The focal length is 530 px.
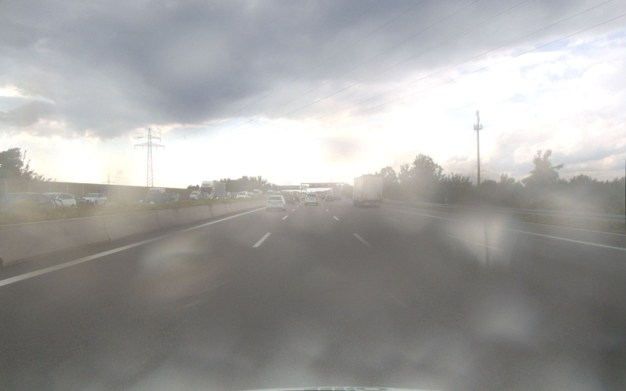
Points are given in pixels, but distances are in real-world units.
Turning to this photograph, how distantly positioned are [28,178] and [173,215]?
60.6 m

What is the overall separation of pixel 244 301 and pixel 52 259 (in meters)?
7.20

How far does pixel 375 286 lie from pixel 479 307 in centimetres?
200

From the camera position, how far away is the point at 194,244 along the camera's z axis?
1643 centimetres

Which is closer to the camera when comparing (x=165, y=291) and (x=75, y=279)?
(x=165, y=291)

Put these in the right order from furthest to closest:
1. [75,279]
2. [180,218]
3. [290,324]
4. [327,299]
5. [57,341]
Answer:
[180,218] > [75,279] > [327,299] > [290,324] > [57,341]

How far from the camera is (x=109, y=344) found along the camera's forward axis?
5470mm

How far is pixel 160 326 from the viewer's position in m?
6.16

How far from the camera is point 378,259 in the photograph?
41.6 feet

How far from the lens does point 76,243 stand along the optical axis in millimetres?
14428

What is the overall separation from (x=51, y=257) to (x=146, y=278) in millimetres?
4476

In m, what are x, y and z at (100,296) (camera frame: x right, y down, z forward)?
(-3.32, 1.51, 8.04)

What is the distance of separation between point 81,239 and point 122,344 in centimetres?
1076

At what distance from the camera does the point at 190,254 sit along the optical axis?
1369cm

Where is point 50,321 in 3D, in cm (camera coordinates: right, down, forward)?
(-327, 150, 644)

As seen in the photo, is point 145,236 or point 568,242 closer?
point 568,242

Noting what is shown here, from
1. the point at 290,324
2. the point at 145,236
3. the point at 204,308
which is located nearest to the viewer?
the point at 290,324

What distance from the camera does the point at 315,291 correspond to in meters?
8.45

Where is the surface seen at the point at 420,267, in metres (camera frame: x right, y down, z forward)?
(2.24, 1.56, 11.56)

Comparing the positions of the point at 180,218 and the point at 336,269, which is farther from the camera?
the point at 180,218

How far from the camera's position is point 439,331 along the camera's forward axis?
6.00 m

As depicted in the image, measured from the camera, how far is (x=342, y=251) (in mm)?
14789

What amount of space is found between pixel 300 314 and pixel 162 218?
1795 cm
